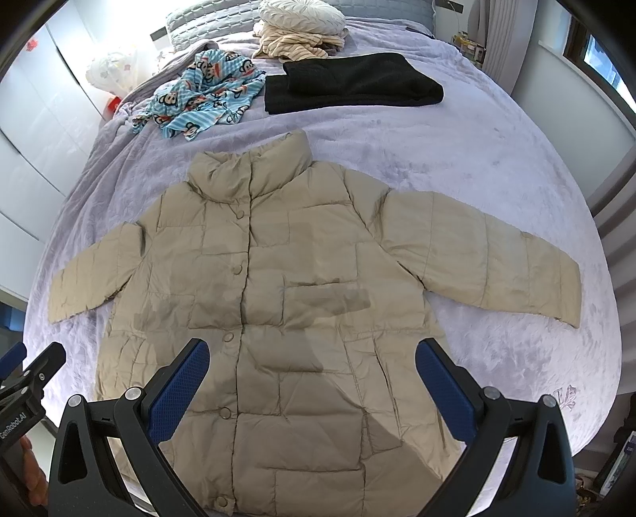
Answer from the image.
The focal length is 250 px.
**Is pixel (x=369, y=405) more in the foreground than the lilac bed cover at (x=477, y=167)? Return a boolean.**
true

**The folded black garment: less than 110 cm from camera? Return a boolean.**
true

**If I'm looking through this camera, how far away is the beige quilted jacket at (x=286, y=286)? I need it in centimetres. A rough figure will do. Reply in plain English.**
In camera coordinates, the beige quilted jacket at (x=286, y=286) has a depth of 33 cm.

